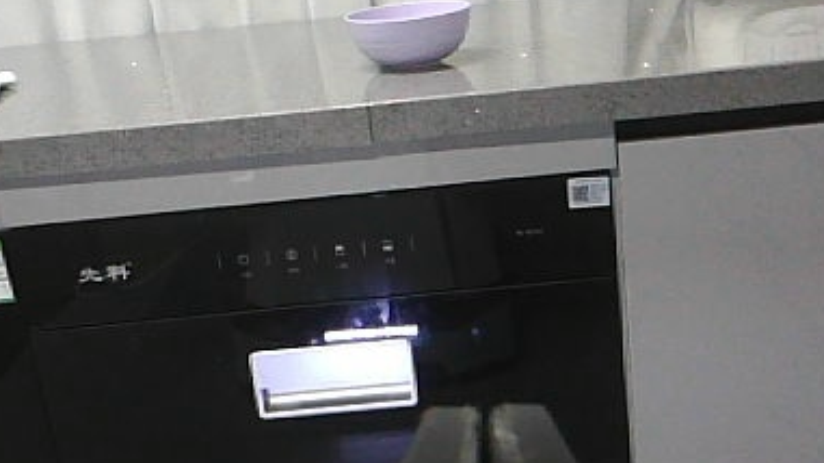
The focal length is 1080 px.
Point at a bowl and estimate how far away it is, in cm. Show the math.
Pixel: (418, 33)
Edges: (356, 41), (465, 27)
Apparent size = √((465 - 356)² + (41 - 27)²) = 110 px
Actual size ≈ 11.3 cm
Distance from the camera = focal length × actual size / apparent size = 1080 × 11.3 / 110 = 110.9 cm
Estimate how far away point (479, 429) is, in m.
0.110
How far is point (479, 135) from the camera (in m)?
1.004
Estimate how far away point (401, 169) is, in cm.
102.3
